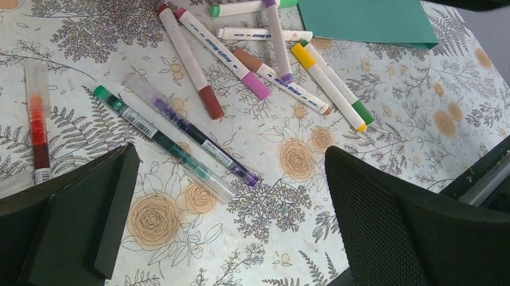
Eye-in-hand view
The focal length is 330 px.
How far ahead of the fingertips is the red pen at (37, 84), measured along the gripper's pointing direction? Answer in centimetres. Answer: 8.6 centimetres
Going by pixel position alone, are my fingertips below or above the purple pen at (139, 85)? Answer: below
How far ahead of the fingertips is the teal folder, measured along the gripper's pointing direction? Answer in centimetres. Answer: 30.9 centimetres
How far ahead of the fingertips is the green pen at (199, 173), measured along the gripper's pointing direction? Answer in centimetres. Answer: 4.9 centimetres
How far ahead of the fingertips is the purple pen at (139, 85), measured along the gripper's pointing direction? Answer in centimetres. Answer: 10.8 centimetres
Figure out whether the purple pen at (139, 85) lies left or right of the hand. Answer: left
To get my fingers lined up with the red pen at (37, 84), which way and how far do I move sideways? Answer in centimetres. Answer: left 14.4 centimetres
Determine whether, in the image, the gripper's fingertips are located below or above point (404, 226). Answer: above
